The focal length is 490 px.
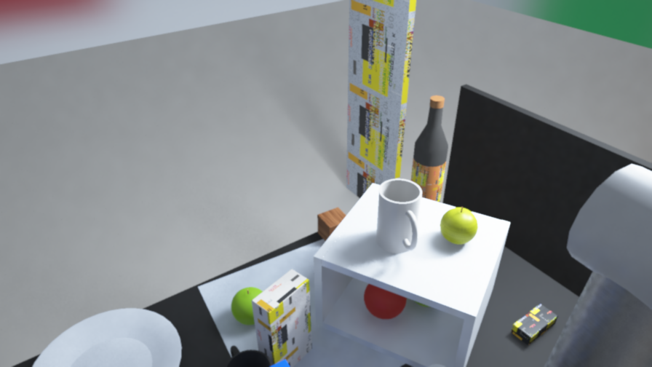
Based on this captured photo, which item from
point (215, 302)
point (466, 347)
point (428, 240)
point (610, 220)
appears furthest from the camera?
point (215, 302)

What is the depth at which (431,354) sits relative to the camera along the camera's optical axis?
2.799ft

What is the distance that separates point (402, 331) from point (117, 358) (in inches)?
20.24

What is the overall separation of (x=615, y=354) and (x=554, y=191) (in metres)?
0.705

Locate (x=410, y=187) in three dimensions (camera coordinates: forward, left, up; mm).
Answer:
(827, -144, -7)

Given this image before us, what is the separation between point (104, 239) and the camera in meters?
2.338

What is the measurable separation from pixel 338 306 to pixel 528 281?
0.407m

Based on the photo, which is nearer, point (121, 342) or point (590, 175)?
point (121, 342)

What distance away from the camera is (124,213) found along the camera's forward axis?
2502 mm

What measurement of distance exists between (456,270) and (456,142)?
579 mm

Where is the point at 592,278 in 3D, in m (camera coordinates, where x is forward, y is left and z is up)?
(0.466, -0.255, -0.091)

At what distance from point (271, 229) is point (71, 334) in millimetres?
1507

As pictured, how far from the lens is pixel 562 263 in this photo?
1.141 meters

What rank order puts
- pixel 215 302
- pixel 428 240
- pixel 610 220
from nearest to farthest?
1. pixel 610 220
2. pixel 428 240
3. pixel 215 302

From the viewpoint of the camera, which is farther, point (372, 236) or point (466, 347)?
point (372, 236)

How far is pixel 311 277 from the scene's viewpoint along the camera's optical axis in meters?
1.029

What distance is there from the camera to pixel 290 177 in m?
2.765

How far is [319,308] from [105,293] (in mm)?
1495

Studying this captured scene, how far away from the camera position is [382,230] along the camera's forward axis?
822mm

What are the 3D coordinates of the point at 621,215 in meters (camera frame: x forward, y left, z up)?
(0.414, -0.251, -0.027)

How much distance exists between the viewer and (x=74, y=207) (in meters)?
2.547

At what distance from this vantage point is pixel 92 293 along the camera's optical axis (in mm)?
2053
